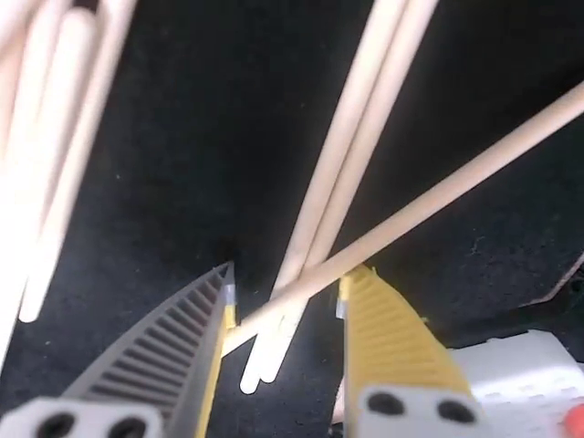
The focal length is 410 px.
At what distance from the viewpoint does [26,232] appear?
12.0 centimetres

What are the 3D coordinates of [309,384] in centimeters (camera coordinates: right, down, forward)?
(1.1, 6.7, 16.2)

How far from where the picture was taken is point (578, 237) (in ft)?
0.435

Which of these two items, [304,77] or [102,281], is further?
[102,281]

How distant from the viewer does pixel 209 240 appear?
127mm

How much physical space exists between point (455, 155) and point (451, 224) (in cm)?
2.3

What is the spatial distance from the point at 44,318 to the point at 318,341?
0.094 meters

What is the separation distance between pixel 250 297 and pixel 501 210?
83mm

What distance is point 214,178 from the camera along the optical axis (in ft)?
0.384

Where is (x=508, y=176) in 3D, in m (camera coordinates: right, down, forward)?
(0.065, -0.011, 0.120)

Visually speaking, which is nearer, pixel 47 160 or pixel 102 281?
pixel 47 160

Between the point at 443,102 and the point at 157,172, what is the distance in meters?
0.079

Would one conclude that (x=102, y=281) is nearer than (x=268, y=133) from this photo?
No

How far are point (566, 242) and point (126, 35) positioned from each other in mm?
142

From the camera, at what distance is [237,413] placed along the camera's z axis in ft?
0.556

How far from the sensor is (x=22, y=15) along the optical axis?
9.2 centimetres

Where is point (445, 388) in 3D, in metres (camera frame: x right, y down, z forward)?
(0.032, 0.034, 0.080)

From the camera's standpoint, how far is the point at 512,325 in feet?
0.490

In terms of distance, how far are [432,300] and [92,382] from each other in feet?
0.354

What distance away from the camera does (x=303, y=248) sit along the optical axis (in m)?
0.127

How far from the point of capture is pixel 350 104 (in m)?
0.106
